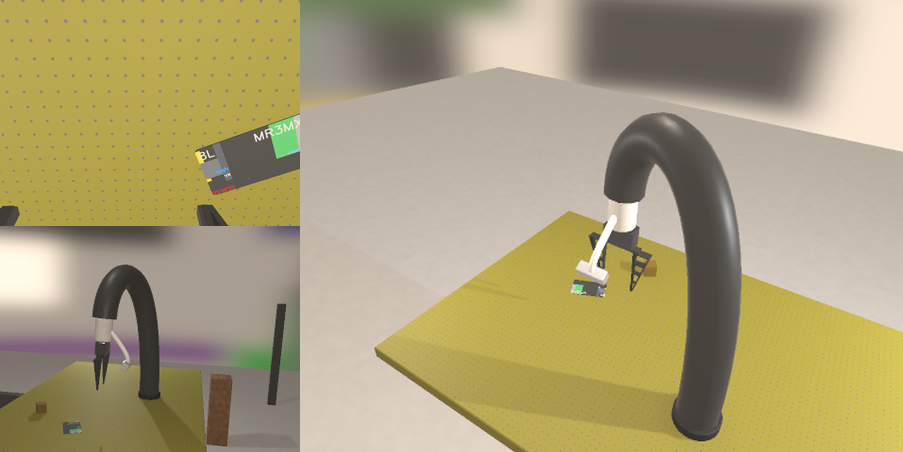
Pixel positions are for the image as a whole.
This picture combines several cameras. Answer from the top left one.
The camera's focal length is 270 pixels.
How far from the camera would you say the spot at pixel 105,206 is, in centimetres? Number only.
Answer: 24.7
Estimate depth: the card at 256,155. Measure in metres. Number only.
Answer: 0.222
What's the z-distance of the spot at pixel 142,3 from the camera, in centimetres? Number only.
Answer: 16.4
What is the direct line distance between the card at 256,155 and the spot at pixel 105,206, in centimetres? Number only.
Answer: 13.9
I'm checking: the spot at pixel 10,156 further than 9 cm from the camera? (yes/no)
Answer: yes
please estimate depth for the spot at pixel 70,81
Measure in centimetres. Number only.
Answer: 18.7
